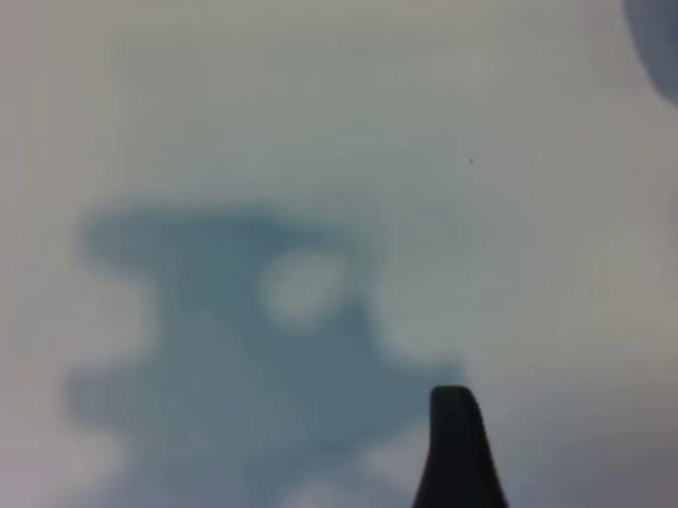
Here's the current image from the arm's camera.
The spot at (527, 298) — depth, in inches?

Approx. 9.8 inches

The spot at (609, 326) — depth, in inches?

Approx. 9.8 inches

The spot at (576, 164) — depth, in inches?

Approx. 10.2 inches

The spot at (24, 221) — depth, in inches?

Approx. 9.8 inches

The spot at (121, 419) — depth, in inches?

Approx. 9.0 inches

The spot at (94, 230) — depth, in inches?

Approx. 9.8 inches

